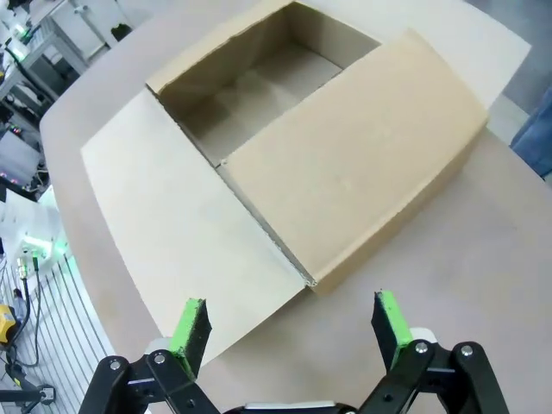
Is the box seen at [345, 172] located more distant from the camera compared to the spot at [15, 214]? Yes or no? no
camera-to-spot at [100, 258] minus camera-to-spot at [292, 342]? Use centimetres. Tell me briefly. Approximately 10.0 centimeters.
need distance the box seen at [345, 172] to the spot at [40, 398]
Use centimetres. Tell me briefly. Straight line: 71.8 centimeters.
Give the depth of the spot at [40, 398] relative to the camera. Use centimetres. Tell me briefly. Somewhere near 43.6 centimeters.
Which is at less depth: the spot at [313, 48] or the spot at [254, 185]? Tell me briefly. The spot at [254, 185] is closer to the camera.
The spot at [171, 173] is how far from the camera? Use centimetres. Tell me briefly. That's 31.5 centimeters.
